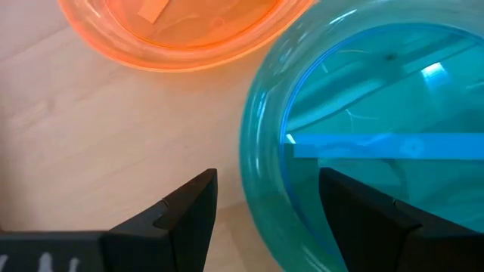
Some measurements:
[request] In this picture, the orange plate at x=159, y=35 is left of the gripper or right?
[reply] Left
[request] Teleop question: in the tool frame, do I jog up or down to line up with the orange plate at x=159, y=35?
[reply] Up
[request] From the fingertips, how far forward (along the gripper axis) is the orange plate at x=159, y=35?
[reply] 4.9 centimetres
